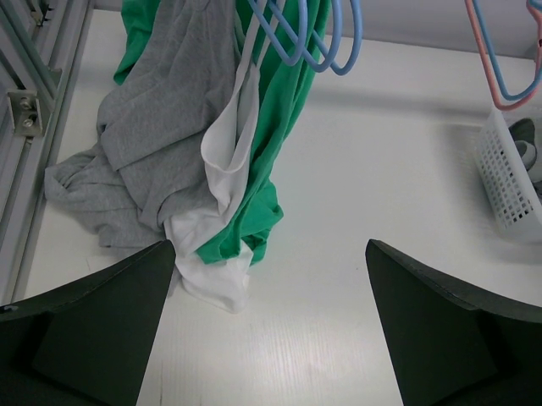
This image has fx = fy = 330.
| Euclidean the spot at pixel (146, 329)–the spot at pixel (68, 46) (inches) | 21.8 |
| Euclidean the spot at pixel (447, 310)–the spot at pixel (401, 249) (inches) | 17.2 |
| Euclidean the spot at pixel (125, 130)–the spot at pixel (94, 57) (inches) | 10.7 |
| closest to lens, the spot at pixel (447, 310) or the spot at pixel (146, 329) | spot at pixel (447, 310) |
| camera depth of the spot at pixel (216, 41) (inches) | 11.0 |
